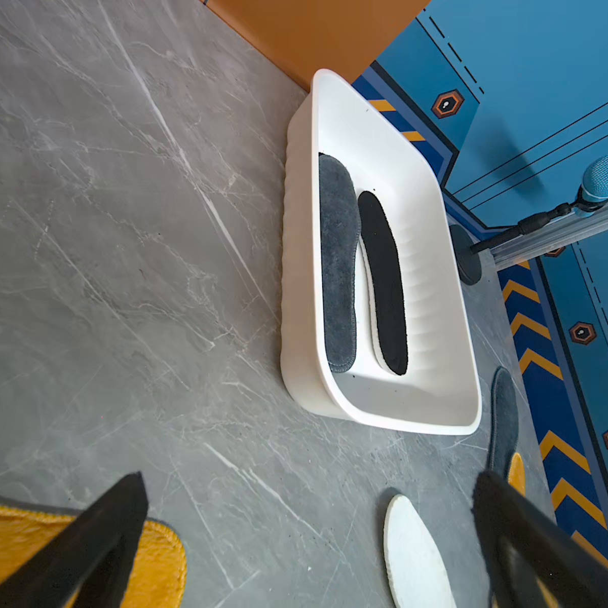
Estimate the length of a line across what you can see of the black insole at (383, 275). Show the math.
Actual span: about 23.3 cm
Edge pixels: (372, 193), (398, 374)
Apparent span = sqrt((398 - 372)^2 + (374 - 193)^2) = 183 px
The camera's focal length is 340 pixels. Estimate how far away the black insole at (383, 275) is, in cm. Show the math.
Depth = focal length * actual span / apparent span = 340 * 23.3 / 183 = 43.3 cm
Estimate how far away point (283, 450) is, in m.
0.274
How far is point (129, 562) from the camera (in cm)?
8.5
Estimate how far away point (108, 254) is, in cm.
23.1
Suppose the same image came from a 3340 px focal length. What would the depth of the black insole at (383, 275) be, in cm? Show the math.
Depth = focal length * actual span / apparent span = 3340 * 23.3 / 183 = 425.3 cm
